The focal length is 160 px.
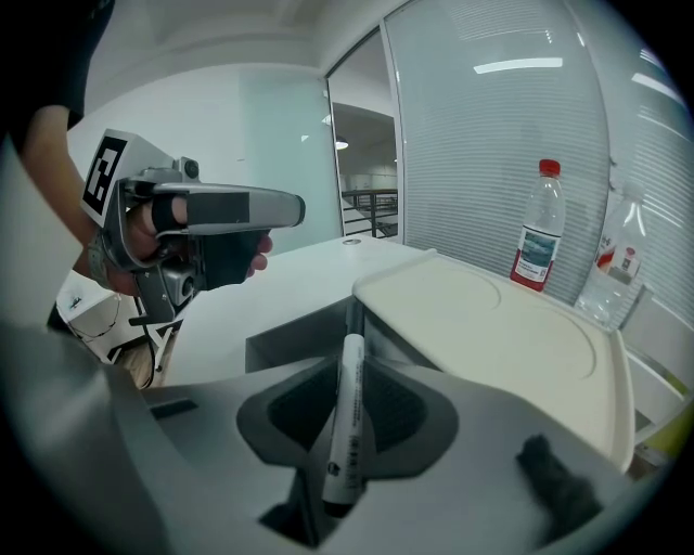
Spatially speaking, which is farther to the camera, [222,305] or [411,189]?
[411,189]

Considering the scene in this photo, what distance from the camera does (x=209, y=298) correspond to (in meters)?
0.330

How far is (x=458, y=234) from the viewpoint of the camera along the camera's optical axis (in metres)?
0.828

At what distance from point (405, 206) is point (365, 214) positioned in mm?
1504

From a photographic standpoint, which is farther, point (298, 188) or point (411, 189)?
point (298, 188)

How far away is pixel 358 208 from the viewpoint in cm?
236.7

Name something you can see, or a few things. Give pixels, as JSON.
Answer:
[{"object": "marker pen", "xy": [345, 434]}, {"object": "red cap", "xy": [550, 168]}]

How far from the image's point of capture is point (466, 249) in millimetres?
812

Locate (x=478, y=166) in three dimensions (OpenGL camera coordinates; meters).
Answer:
(0.635, 0.548, -0.590)

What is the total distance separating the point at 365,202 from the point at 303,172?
1.279 meters

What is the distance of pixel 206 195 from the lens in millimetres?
74

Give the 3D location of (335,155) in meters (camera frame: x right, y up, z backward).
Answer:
(-0.158, 1.314, -1.525)

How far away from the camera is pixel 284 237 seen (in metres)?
1.586

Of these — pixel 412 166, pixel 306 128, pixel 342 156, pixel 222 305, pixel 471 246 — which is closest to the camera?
pixel 222 305

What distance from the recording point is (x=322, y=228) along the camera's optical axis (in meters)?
1.767

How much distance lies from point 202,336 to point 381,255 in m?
0.452

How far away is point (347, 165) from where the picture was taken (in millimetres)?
3032

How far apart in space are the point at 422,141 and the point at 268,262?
3.507 feet
